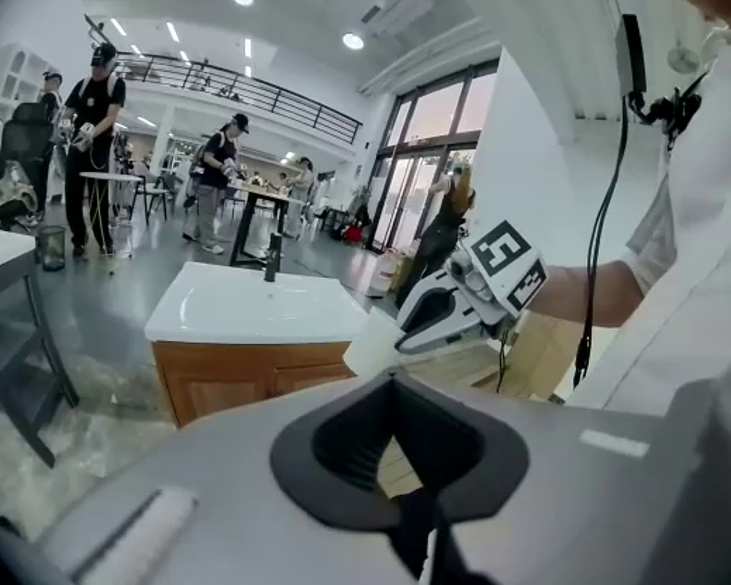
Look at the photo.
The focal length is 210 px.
- the cup at x=371, y=341 vs the point at x=352, y=176 nearer: cup at x=371, y=341
- closest to lens, the point at x=476, y=330 or the point at x=580, y=188: point at x=476, y=330
- camera-nearest of the point at x=441, y=97 and the point at x=210, y=176: point at x=210, y=176
